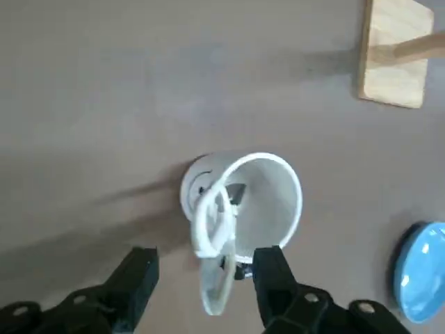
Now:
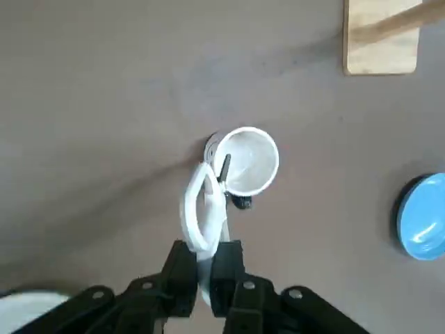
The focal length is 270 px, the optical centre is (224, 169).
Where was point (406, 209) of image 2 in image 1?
[406, 264]
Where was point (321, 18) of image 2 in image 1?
[339, 25]
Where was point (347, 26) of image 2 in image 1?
[367, 41]
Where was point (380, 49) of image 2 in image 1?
[395, 75]
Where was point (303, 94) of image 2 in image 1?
[313, 114]
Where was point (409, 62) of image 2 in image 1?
[418, 95]
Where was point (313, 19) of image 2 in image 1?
[332, 24]
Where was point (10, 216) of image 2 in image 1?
out of view
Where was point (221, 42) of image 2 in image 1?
[220, 24]
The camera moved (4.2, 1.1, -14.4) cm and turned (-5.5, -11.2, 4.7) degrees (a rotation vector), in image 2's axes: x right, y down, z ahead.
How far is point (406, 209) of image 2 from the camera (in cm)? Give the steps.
In image 1: (406, 264)
Lens distortion: small
With the camera's turn undone = (406, 264) rotated by (5.5, 11.2, -4.7) degrees = (496, 230)
Disparity in x = 496 - 406 = 90 px
Pixels from centre = 496 - 224 = 272 px
Depth = (focal length * move right - pixels from centre * move ahead) / disparity = (270 * 4.2 - 272 * (-14.4)) / 90 = (1134 - (-3916.8)) / 90 = 5050.8 / 90 = 56.1 cm
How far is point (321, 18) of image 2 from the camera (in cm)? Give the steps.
In image 1: (339, 25)
Lens distortion: small
With the camera's turn undone = (339, 25) rotated by (5.5, 11.2, -4.7) degrees = (402, -43)
Disparity in x = 402 - 321 = 81 px
Pixels from centre = 402 - 224 = 178 px
Depth = (focal length * move right - pixels from centre * move ahead) / disparity = (270 * 4.2 - 178 * (-14.4)) / 81 = (1134 - (-2563.2)) / 81 = 3697.2 / 81 = 45.6 cm
